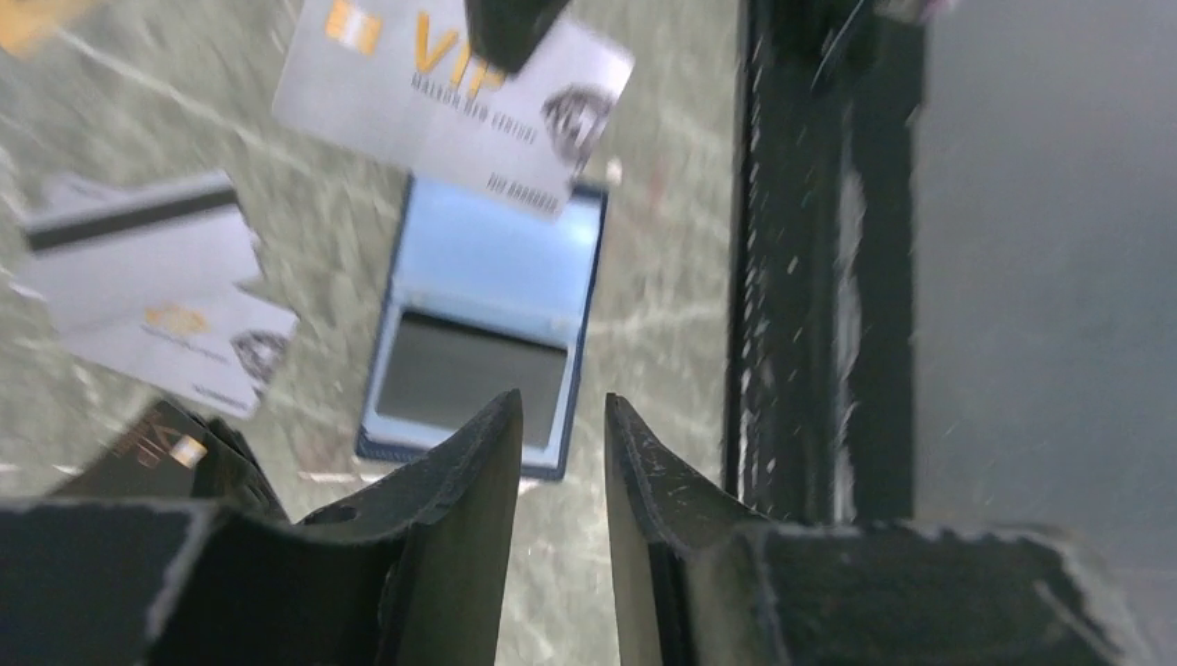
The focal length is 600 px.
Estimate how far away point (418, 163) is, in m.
0.156
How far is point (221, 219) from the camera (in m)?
0.282
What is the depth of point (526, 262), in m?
0.308
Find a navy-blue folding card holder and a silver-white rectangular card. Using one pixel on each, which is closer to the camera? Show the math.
Navy-blue folding card holder: at (492, 274), depth ≈ 30.3 cm
Silver-white rectangular card: at (386, 89), depth ≈ 14.5 cm
Depths: 14.5 < 30.3
Closer: silver-white rectangular card
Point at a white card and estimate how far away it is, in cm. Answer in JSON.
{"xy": [201, 346], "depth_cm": 27.5}
